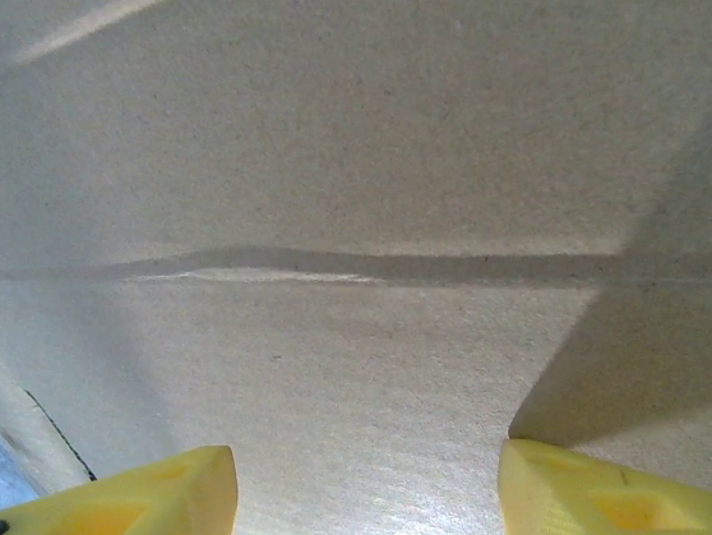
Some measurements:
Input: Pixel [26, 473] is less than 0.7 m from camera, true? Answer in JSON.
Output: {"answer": true}
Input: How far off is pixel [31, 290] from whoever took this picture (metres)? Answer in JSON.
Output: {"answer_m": 0.160}
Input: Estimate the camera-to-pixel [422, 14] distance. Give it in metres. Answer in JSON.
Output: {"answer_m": 0.062}
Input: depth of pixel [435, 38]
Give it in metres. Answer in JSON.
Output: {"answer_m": 0.063}
